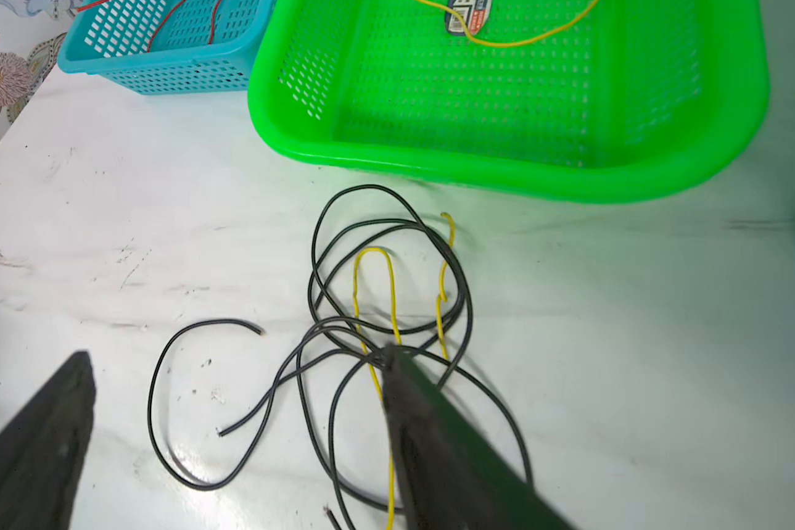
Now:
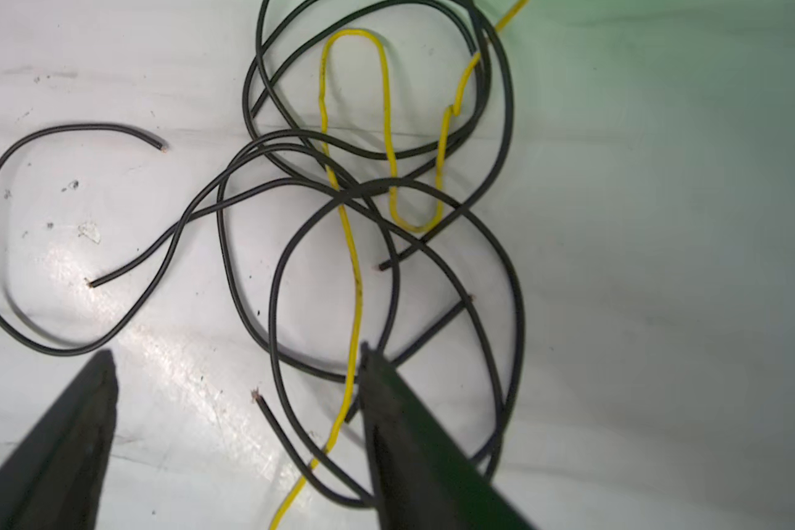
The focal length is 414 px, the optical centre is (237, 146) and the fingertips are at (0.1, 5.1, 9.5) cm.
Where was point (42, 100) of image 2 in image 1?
[189, 306]
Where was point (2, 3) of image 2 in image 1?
[168, 247]
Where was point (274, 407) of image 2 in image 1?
[339, 519]
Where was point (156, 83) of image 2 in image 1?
[255, 290]
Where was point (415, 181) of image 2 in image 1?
[425, 350]
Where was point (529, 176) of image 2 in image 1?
[506, 342]
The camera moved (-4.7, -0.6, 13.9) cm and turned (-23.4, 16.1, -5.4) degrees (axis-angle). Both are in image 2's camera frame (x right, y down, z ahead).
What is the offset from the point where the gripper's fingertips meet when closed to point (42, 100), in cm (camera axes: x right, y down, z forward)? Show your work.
Match in image 1: (189, 306)
Lens distortion: small, but non-square pixels can throw off triangulation
Estimated depth ≈ 22.5 cm
Right of the camera ≈ -10.6 cm
Down from the camera ≈ -2.3 cm
Offset = (right, down, depth) - fingertips = (-10.6, -2.3, 22.5) - (0.1, 5.1, 9.5) = (-10.7, -7.4, 13.0) cm
Would the fingertips close on that exact spot? no
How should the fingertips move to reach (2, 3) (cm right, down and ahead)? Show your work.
Match in image 1: (168, 247)
Lens distortion: small, but non-square pixels can throw off triangulation
Estimated depth ≈ 23.7 cm
Right of the camera ≈ -13.4 cm
Down from the camera ≈ -7.6 cm
Offset = (right, down, depth) - fingertips = (-13.4, -7.6, 23.7) - (0.1, 5.1, 9.5) = (-13.5, -12.7, 14.2) cm
Would the fingertips close on that exact spot? no
